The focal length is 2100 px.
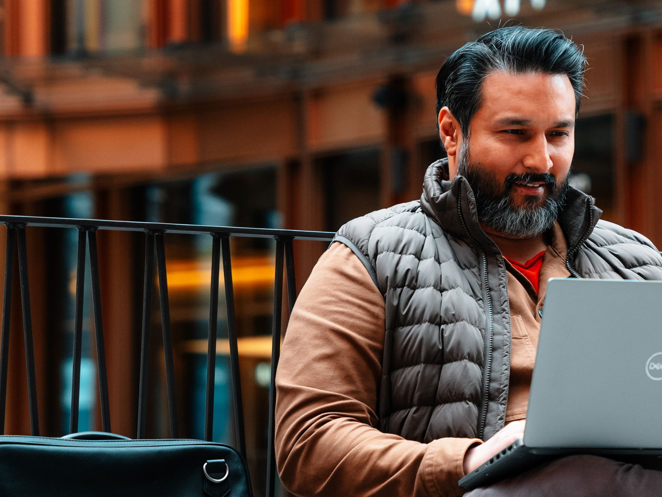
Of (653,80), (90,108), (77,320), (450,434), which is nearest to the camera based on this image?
(450,434)

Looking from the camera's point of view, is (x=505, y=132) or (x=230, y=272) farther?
(x=230, y=272)

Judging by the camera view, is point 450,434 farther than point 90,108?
No

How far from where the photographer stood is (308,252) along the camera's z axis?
2025 cm

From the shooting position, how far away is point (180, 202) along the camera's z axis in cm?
2332

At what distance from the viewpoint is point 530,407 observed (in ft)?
12.1

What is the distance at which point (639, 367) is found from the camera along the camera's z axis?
3810mm

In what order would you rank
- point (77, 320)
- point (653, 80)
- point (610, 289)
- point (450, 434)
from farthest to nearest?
1. point (653, 80)
2. point (77, 320)
3. point (450, 434)
4. point (610, 289)

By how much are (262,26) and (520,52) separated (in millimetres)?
16479

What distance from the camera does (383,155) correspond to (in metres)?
19.8

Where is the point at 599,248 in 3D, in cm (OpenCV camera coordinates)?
(69, 0, 536)

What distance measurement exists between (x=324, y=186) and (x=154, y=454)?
54.0 feet

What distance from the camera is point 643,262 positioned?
17.5 feet

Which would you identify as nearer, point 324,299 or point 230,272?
point 324,299

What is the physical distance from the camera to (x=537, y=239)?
209 inches

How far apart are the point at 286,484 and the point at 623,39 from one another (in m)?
12.7

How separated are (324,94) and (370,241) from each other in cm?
1620

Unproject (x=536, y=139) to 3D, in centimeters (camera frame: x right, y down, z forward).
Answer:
(48, -26, 496)

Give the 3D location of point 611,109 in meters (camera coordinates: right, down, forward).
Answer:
(2.25, -1.12, 16.84)

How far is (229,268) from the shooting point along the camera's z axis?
248 inches

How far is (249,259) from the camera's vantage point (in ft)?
72.3

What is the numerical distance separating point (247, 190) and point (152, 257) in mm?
15776

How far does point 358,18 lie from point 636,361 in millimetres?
15191
